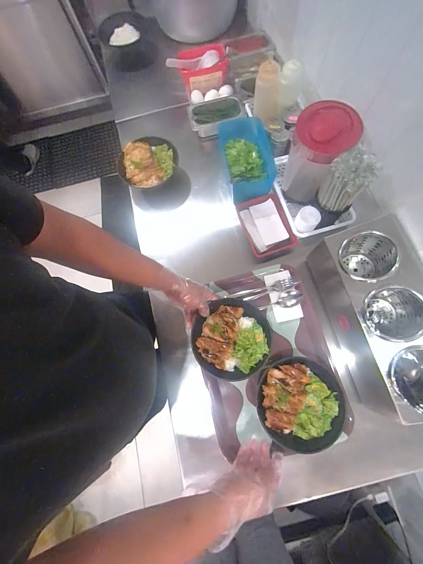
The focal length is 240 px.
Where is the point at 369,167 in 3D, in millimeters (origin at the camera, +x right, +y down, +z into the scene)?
(315, -228, 470)

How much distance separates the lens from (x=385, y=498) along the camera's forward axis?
0.830 meters

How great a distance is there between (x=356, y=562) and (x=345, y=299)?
1.007 m

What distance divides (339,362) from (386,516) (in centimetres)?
66.5

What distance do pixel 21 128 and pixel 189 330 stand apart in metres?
2.314

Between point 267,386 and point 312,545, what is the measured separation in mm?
1010

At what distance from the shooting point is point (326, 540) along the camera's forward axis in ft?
3.159

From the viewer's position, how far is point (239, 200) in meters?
0.702

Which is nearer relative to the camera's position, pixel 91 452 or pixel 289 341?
pixel 91 452

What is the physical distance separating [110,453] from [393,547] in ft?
3.799

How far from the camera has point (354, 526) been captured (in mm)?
953

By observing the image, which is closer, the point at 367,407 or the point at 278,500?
the point at 278,500

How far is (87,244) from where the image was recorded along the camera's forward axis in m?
0.436

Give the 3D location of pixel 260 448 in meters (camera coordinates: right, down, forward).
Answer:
(0.101, 0.341, 0.485)

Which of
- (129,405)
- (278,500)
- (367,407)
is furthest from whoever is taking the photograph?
(367,407)

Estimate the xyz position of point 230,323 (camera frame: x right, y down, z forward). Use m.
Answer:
(0.047, 0.100, 0.571)

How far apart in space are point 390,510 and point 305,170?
114.6 cm

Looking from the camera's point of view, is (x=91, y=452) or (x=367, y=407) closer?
(x=91, y=452)

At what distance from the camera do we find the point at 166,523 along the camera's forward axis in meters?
0.342

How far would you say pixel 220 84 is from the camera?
2.666 ft

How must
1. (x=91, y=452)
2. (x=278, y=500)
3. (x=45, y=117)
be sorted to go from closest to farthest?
1. (x=91, y=452)
2. (x=278, y=500)
3. (x=45, y=117)

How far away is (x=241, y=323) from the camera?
1.873 feet

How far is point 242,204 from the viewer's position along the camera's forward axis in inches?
27.31
